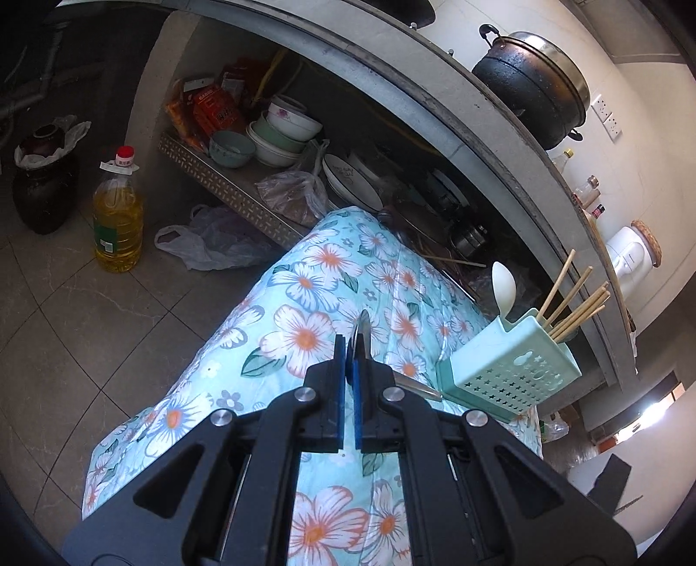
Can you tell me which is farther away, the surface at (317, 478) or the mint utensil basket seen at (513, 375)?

the mint utensil basket seen at (513, 375)

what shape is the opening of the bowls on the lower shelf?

round

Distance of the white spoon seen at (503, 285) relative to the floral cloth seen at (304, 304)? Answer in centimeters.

around 21.4 centimetres

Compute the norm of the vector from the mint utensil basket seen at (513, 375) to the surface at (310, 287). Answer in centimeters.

around 25.7 centimetres

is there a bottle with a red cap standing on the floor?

yes

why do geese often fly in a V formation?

It saves energy because each bird gets lift from the one ahead.

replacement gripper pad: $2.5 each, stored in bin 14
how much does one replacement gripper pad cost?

$2.5

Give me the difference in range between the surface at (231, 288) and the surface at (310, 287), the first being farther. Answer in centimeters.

around 50.1 centimetres

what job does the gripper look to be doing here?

It seems to be moving a metal utensil to or from the holder.

